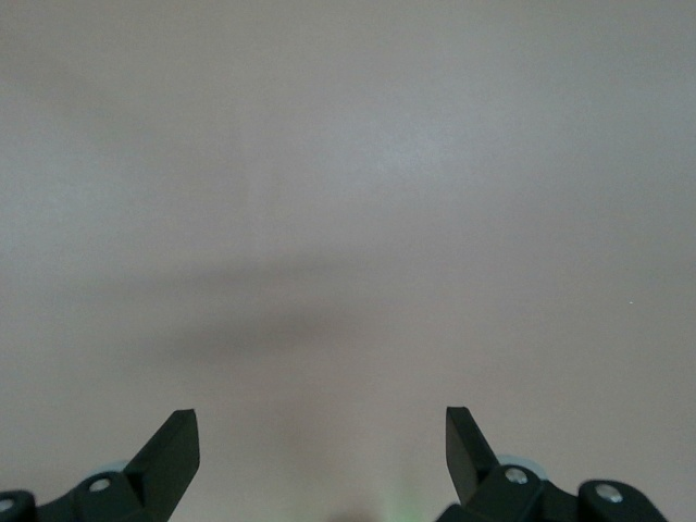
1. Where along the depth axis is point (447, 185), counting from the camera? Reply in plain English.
About 61.6 centimeters.
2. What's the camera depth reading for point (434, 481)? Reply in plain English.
About 69.9 centimeters.
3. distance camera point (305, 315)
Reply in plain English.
It's 65.0 centimeters away.
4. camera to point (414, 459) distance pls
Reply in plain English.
It's 69.2 centimeters away.
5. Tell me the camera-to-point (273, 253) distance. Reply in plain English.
Somewhere near 63.4 centimeters.
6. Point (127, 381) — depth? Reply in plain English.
66.7 centimeters from the camera.
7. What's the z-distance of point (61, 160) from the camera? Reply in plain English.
Around 61.0 centimeters.
